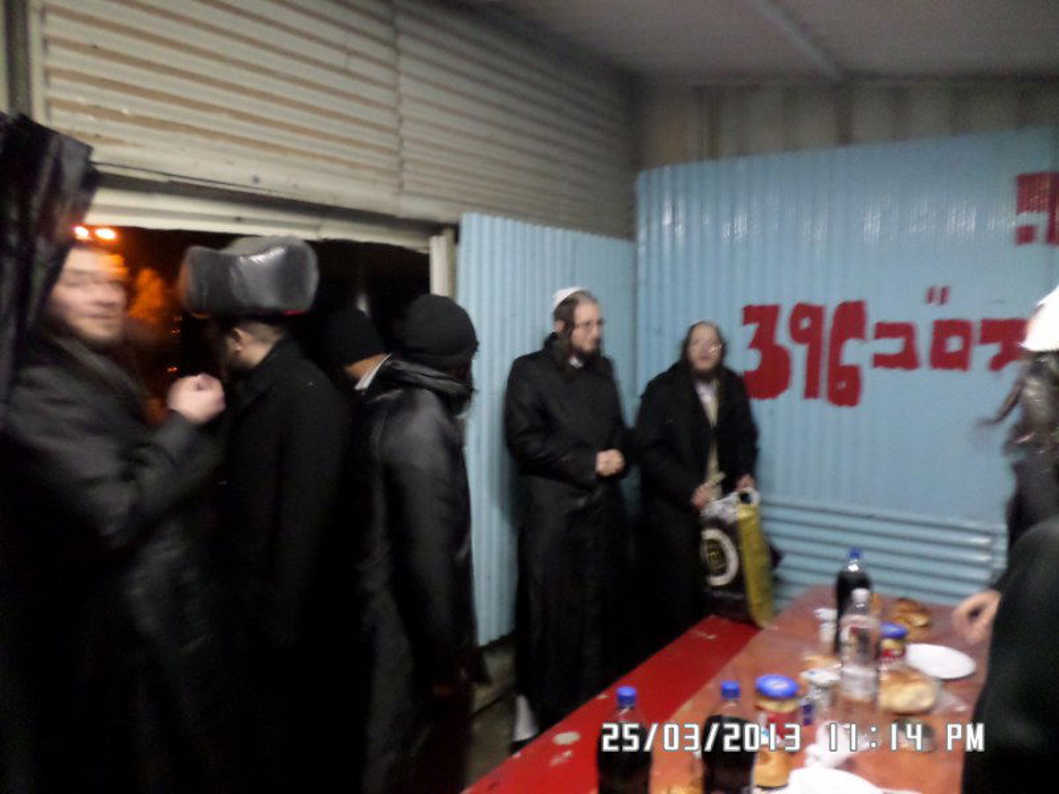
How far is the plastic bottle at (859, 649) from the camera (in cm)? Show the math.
Edges: (859, 588), (859, 725)
True size ≈ 32.4 cm
Size in the image = 725 − 588 = 137 px
Focal length ≈ 760 px
Distance = focal length × true size / size in the image = 760 × 32.4 / 137 = 179.7 cm
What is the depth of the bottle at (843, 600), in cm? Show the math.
Edges: (855, 548), (835, 652)
True size ≈ 30.1 cm
Size in the image = √((855 − 835)² + (652 − 548)²) = 106 px
Distance = focal length × true size / size in the image = 760 × 30.1 / 106 = 215.8 cm
